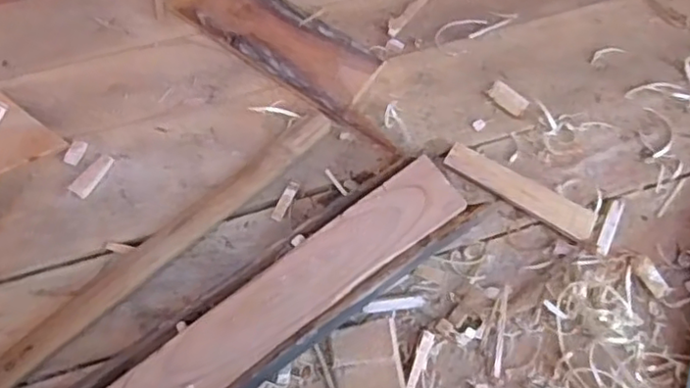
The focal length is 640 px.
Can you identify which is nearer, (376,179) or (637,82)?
(376,179)

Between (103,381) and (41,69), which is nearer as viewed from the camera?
(103,381)

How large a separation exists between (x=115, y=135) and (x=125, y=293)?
0.163 metres

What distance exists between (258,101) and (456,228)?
9.65 inches

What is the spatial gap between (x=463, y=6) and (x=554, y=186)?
0.747 ft

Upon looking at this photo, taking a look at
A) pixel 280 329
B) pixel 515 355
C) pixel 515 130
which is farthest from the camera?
pixel 515 130

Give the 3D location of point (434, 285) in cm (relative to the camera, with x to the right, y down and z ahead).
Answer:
(8.3, 8.2, 60.8)

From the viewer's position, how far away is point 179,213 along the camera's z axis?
2.019 feet

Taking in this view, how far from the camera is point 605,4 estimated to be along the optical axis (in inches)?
27.83

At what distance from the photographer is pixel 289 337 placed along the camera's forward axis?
21.00 inches

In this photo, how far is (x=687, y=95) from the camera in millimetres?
655

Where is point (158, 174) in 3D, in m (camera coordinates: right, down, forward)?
(-0.185, -0.022, 0.634)

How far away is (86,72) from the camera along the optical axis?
674 mm

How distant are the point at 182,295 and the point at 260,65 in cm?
24.5

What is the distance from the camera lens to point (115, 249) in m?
0.610

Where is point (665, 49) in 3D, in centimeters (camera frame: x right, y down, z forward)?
(34.9, -16.0, 68.3)

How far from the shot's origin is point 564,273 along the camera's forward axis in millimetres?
602

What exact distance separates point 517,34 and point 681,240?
0.265 metres

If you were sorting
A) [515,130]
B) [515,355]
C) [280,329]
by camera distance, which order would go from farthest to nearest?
[515,130] → [515,355] → [280,329]

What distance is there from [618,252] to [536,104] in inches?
6.45

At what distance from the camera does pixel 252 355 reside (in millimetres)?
533

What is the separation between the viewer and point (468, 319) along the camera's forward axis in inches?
23.21

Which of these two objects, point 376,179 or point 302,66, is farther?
point 302,66
